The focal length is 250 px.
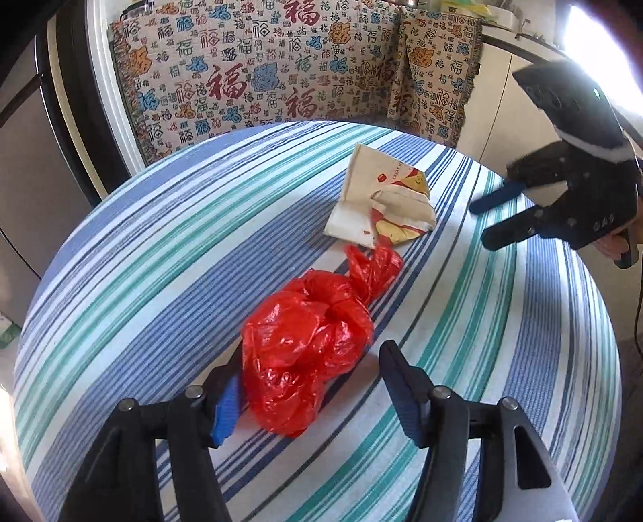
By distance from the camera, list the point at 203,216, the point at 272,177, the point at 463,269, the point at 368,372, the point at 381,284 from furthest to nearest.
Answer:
1. the point at 272,177
2. the point at 203,216
3. the point at 463,269
4. the point at 381,284
5. the point at 368,372

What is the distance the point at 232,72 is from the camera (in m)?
0.496

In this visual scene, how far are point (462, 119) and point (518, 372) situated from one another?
91.7 centimetres

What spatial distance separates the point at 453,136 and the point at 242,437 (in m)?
1.019

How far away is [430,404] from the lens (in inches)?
2.69

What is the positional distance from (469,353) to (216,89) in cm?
80.5

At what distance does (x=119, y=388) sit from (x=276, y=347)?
0.107 metres

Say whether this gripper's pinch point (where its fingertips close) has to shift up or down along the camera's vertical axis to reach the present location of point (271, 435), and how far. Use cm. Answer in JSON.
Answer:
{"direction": "down", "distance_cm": 3.9}

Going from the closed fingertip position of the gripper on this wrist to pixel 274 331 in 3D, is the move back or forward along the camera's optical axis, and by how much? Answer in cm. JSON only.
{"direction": "back", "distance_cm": 3.1}

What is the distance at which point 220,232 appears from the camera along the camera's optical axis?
174 millimetres

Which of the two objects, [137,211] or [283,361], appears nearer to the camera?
[283,361]

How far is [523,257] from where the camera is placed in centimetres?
16.9

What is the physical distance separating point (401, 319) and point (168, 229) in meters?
0.189

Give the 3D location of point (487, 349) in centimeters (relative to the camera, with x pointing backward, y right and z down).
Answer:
(-12.2, 10.6, 4.5)

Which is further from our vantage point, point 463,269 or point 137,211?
point 137,211

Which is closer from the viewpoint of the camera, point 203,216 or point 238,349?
point 238,349

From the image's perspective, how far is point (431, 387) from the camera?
7.6 centimetres

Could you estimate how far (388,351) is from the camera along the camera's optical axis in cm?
10.4

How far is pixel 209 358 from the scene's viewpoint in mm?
119

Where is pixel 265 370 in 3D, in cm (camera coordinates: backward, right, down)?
(-9.2, -2.1, 3.8)

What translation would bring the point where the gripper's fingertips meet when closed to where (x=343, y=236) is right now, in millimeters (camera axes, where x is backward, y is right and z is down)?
(-28, 17, -61)

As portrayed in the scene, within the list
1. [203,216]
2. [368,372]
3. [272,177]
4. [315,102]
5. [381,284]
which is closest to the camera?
[368,372]

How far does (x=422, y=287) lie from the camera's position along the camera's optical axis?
0.492ft

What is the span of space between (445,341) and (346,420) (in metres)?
0.072

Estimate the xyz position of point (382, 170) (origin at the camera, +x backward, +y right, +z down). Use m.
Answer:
(-0.162, 0.047, -0.076)

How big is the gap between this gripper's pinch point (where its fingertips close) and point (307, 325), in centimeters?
3.3

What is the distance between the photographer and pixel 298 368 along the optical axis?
98 mm
